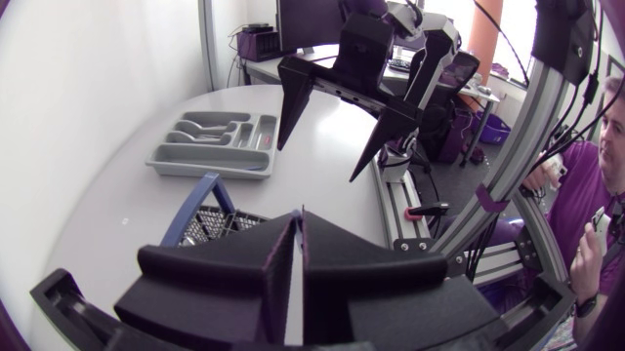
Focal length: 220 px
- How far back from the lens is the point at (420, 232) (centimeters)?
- 38.4cm
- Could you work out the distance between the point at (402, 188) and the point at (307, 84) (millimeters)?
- 390mm
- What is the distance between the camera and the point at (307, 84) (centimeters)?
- 21.0cm
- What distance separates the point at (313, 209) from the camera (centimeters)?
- 47.9cm
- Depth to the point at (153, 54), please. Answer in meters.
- 0.752m
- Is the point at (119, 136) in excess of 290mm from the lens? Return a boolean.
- true
